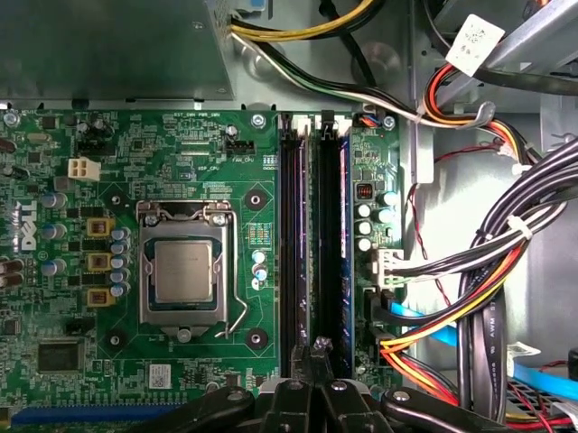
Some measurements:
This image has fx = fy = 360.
### The processor socket width?
roughly 0.029m

### Now find how far the slim blue stick at (345, 244) is from the green motherboard at (136, 145).
roughly 0.123m

